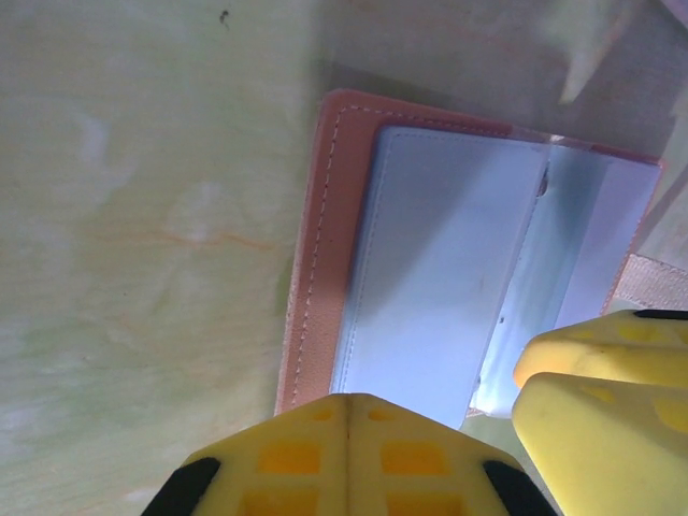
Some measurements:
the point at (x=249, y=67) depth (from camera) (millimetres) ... 74
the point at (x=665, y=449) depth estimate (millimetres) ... 70
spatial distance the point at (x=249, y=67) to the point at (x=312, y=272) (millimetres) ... 42
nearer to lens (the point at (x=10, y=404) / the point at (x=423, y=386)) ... point at (x=10, y=404)
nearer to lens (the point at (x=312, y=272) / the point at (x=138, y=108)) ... point at (x=138, y=108)
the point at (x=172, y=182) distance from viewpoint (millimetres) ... 74
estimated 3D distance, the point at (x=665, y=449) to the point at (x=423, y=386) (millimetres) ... 60
